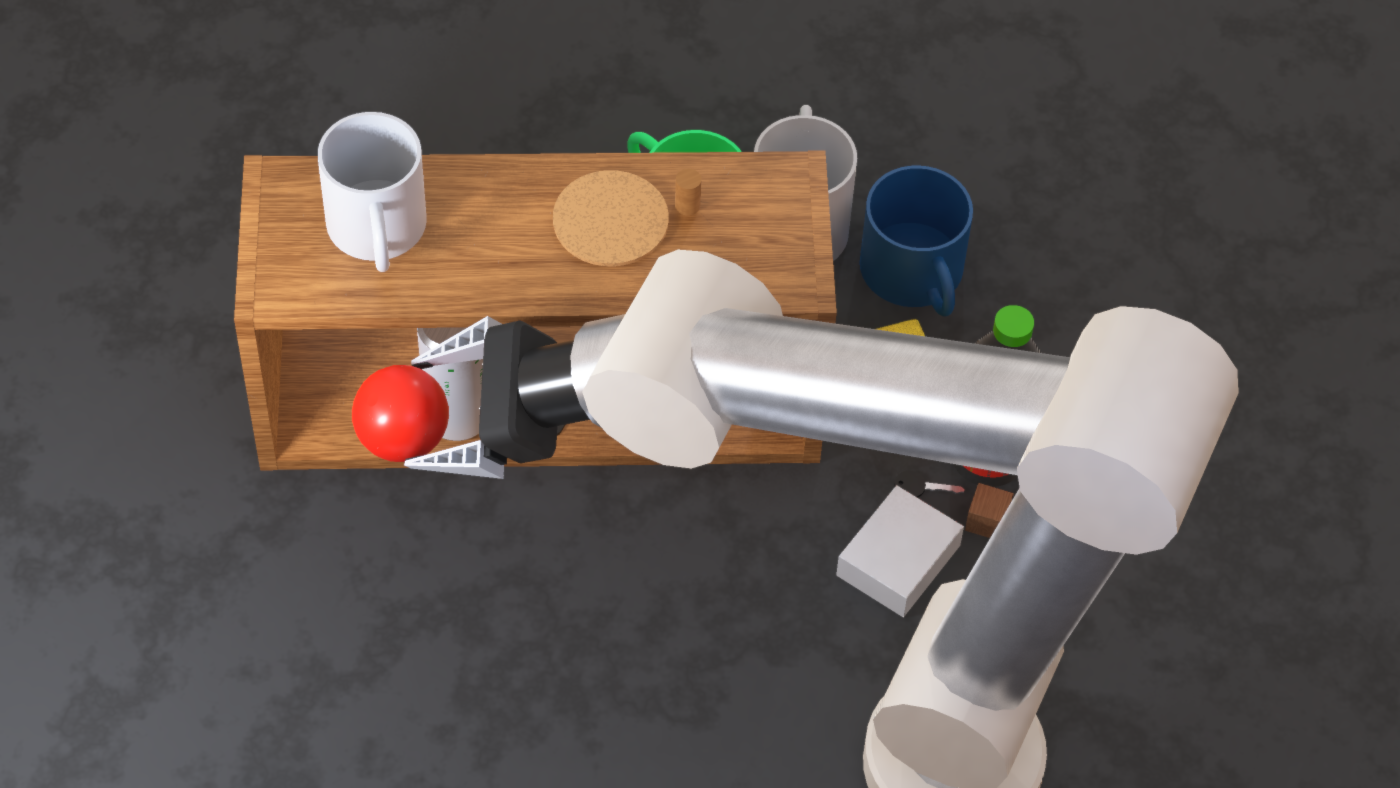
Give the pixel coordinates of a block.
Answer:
(987, 509)

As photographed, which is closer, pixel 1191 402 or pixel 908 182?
pixel 1191 402

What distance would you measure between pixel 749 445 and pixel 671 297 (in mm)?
380

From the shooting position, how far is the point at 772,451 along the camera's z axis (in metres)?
2.51

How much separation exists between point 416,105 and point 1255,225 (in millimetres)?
736

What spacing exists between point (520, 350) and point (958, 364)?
0.39 metres

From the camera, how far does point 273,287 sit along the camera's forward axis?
7.675 feet

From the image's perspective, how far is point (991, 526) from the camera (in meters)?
2.47

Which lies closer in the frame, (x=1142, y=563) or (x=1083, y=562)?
(x=1083, y=562)

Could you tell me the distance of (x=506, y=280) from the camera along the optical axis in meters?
2.35

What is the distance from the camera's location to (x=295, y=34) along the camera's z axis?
2.75 m

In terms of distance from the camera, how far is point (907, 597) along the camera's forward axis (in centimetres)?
241.5

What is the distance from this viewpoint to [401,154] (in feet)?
7.73

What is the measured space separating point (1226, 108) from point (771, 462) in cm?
55.5

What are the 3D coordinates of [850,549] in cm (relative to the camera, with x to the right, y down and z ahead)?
(11.9, 12.2, 243.7)

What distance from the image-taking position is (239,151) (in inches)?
105.40

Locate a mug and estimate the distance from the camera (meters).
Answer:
[916, 237], 2.641 meters

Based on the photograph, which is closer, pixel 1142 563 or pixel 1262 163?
pixel 1142 563

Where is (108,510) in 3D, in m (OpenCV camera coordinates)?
(-0.473, 0.093, 2.475)
